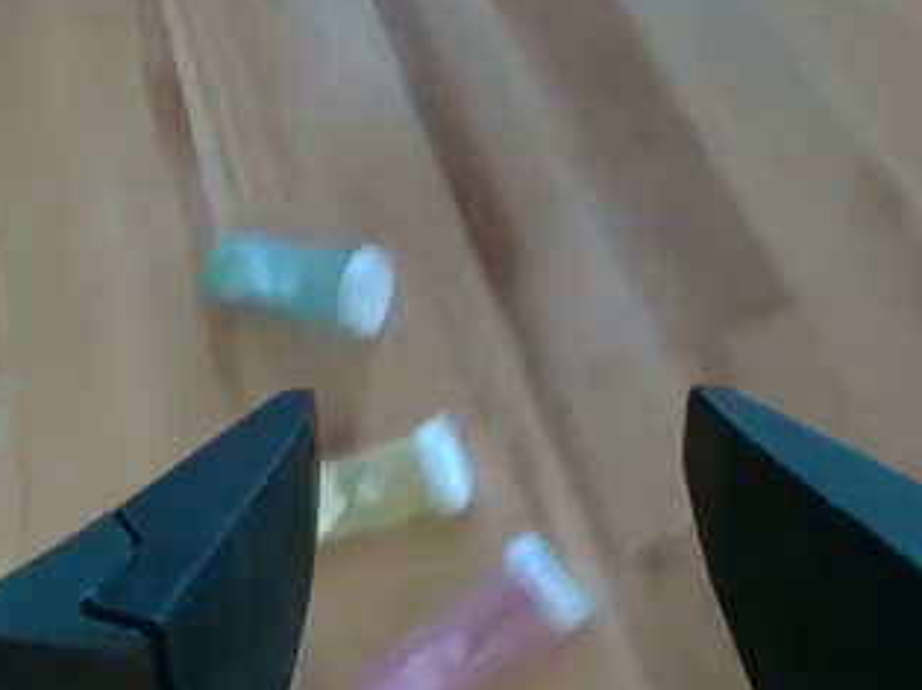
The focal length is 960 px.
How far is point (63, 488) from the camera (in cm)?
32.9
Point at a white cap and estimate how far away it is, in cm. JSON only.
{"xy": [365, 292], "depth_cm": 31.6}
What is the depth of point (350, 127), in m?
0.368
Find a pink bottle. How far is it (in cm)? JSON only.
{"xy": [515, 615], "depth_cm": 26.9}
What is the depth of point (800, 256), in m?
0.299
